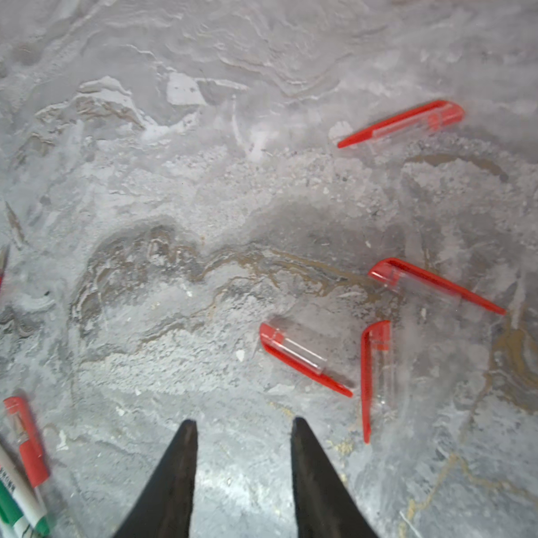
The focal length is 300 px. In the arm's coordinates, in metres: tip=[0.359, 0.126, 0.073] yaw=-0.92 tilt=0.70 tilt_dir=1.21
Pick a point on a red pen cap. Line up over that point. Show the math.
Red pen cap: at (31, 451)
Where the gripper would land: (298, 386)
Offset right in the image ≈ -0.200 m
Offset up in the image ≈ -0.063 m
Image right, in the arm's axes = (cos(yaw), sin(yaw)) = (cos(-0.92), sin(-0.92)) = (0.606, -0.796)
Image up, in the arm's axes = (-sin(yaw), cos(yaw)) = (0.796, 0.606)
Move = offset right × image right + offset up × image up = -0.200 × (0.606, -0.796) + (-0.063) × (0.796, 0.606) = (-0.171, 0.121) m
Target = tip + move = (0.359, 0.126) + (-0.171, 0.121) = (0.188, 0.247) m
Length of the move = √((-0.171)² + 0.121²) = 0.209 m
Lined up before the move (within 0.02 m)? 0.209 ≥ 0.02, so no
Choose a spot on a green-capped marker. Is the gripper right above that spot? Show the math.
Green-capped marker: at (1, 466)
Where the gripper would land: (298, 386)
Offset right in the image ≈ -0.231 m
Offset up in the image ≈ -0.078 m
Image right, in the arm's axes = (cos(yaw), sin(yaw)) = (cos(-0.92), sin(-0.92)) = (0.606, -0.796)
Image up, in the arm's axes = (-sin(yaw), cos(yaw)) = (0.796, 0.606)
Move = offset right × image right + offset up × image up = -0.231 × (0.606, -0.796) + (-0.078) × (0.796, 0.606) = (-0.202, 0.137) m
Target = tip + move = (0.359, 0.126) + (-0.202, 0.137) = (0.157, 0.263) m
Length of the move = √((-0.202)² + 0.137²) = 0.244 m
Lined up (within 0.02 m)? 0.244 ≥ 0.02, so no
